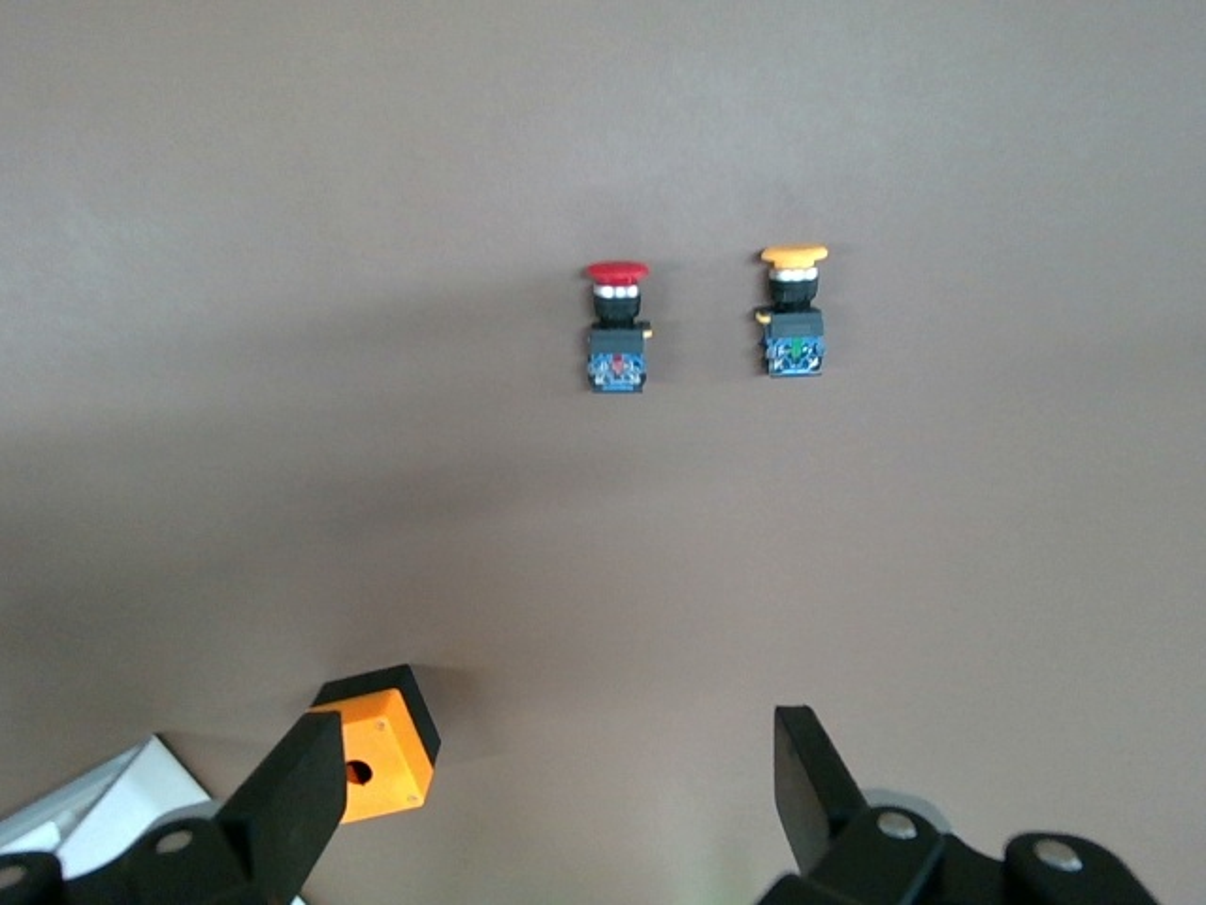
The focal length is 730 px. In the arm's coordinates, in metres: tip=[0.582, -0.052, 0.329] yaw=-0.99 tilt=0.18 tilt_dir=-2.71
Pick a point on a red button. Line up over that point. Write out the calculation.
Red button: pixel (605, 272)
Spot straight below the gripper: (599, 400)
Error right in the picture ≈ 0.005 m
Error up in the picture ≈ 0.084 m
Picture right, in the arm's axes = (cos(yaw), sin(yaw)) = (cos(-0.99), sin(-0.99)) = (0.549, -0.836)
Picture up, in the arm's axes = (-sin(yaw), cos(yaw)) = (0.836, 0.549)
Move = error right × picture right + error up × picture up = 0.005 × (0.549, -0.836) + 0.084 × (0.836, 0.549) = (0.073, 0.042) m
New position = tip + move = (0.582, -0.052) + (0.073, 0.042) = (0.655, -0.010) m
Length of the move = √(0.073² + 0.042²) = 0.084 m
Lined up to begin with (within 0.02 m)? 0.084 ≥ 0.02, so no
